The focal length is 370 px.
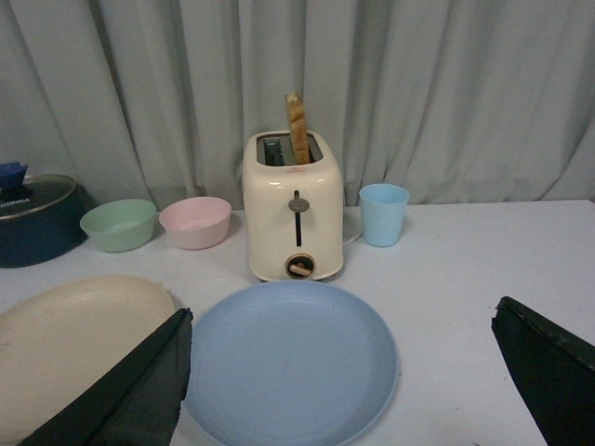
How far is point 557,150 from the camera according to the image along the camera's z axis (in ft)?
2.116

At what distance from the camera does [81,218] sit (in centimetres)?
62.6

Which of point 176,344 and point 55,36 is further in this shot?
point 55,36

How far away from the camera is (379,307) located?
0.479 m

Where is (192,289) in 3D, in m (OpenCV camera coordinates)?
(-0.148, 0.088, 0.522)

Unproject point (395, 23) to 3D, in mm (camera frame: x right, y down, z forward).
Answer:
(138, -288, 518)

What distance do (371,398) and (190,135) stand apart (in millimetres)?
491

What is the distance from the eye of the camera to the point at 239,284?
0.529m

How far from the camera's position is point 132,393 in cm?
7.0

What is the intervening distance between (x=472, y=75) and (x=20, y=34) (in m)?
0.677

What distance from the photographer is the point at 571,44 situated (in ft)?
1.803

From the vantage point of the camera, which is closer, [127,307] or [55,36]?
[127,307]

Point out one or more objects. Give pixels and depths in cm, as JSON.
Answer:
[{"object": "blue plate", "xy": [289, 363], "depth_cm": 40.1}]

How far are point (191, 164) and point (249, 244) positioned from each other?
0.764 ft

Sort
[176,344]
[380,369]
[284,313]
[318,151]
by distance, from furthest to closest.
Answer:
1. [318,151]
2. [284,313]
3. [380,369]
4. [176,344]

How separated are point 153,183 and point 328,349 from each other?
0.442 meters

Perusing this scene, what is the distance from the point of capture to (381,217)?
561 millimetres

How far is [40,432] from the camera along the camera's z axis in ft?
0.203
